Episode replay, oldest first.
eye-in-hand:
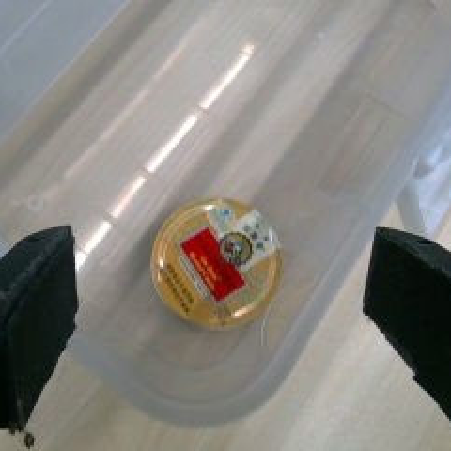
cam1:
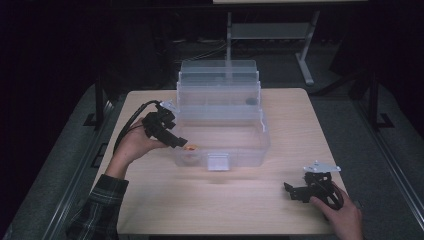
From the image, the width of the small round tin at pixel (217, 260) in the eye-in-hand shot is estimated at 2.7 inches.
